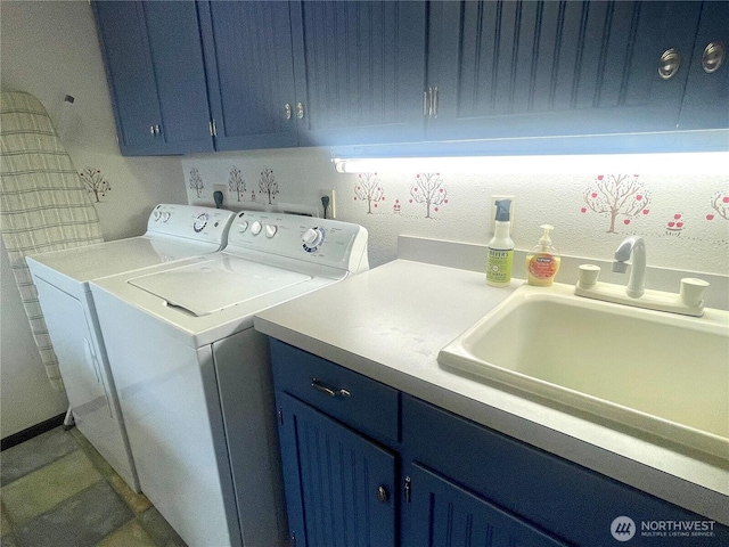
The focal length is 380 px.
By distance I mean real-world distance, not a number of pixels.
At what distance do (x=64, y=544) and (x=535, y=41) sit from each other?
2.27 metres

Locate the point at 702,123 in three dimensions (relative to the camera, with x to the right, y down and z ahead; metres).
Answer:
(0.58, -0.26, 0.66)

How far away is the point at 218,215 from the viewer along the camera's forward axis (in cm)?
189

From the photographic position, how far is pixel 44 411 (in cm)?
210

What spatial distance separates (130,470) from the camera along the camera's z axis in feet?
5.37

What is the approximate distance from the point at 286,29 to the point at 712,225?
130 cm

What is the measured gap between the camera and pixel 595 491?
575 mm

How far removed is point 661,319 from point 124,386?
1690 mm

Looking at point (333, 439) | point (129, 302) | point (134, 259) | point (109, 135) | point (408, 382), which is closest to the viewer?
point (408, 382)

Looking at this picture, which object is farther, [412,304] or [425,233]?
[425,233]

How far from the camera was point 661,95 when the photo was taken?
0.68 metres

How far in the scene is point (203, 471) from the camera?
1.16 metres

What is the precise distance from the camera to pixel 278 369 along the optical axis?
3.51ft

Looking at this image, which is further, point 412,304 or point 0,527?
point 0,527

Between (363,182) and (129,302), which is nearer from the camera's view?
(129,302)

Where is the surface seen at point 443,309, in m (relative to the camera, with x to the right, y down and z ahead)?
(0.21, 0.10, 1.03)

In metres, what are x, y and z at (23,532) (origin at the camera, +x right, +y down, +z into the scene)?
(-1.38, 1.05, 1.55)

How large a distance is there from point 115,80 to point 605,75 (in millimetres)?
2249

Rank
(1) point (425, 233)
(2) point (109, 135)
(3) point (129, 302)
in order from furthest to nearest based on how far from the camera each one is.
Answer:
(2) point (109, 135) > (1) point (425, 233) > (3) point (129, 302)

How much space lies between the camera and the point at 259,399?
3.84ft

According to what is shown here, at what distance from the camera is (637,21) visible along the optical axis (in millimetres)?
684

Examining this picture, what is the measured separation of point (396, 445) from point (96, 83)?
233cm

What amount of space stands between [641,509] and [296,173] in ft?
5.34
